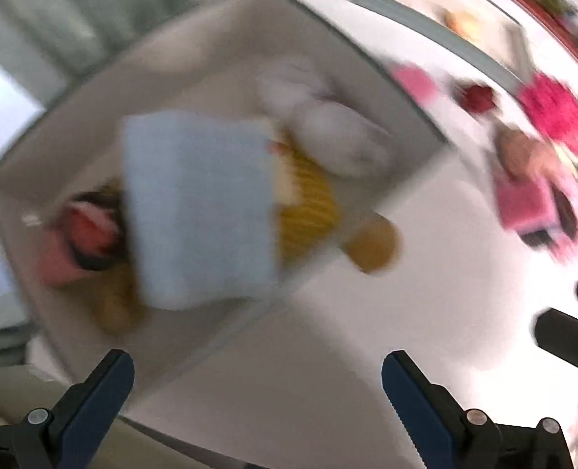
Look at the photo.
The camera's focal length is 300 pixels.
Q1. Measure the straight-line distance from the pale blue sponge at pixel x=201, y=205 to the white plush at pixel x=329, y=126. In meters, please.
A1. 0.104

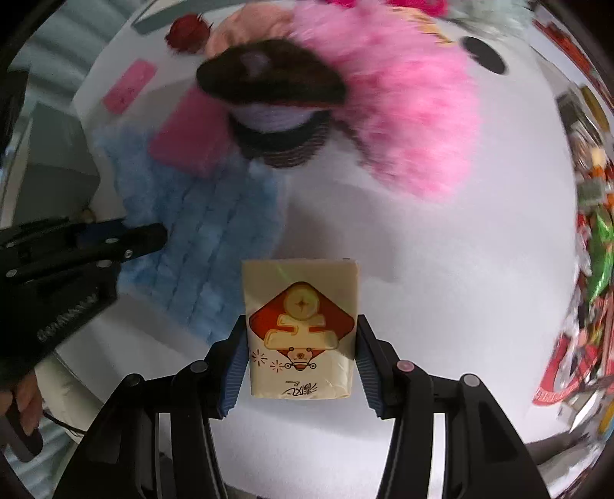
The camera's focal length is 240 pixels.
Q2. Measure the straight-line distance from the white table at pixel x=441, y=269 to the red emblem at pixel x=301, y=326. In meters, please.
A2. 0.077

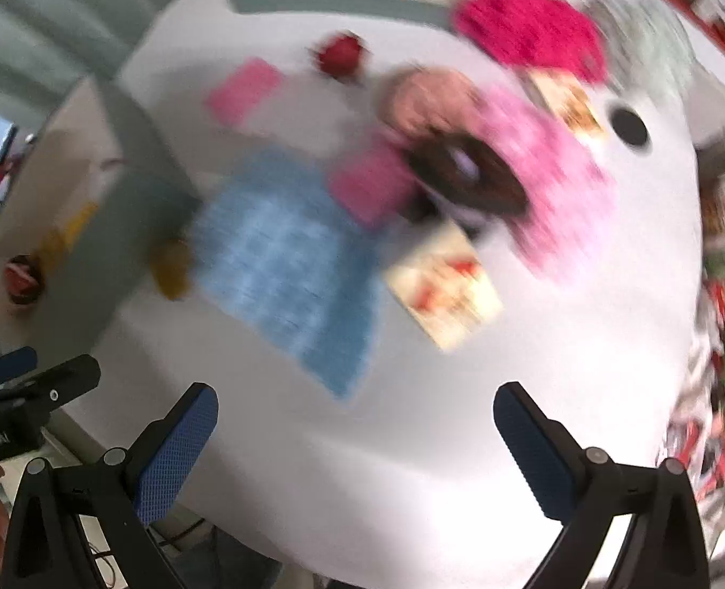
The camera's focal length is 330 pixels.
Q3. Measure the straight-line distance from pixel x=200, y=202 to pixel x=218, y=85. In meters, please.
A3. 0.134

